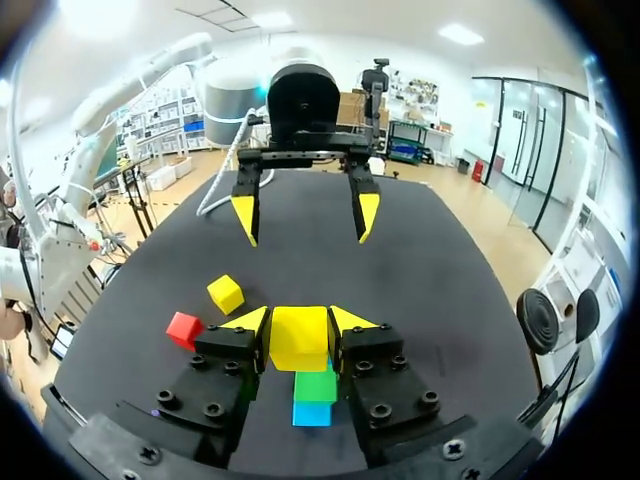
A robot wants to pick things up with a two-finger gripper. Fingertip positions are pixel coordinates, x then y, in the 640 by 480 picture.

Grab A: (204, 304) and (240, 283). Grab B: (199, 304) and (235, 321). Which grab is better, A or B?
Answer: A

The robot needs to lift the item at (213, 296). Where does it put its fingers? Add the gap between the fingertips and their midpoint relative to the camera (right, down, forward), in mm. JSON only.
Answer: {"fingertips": [[201, 300], [253, 291]], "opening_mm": 69, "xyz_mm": [-98, 79, 241]}

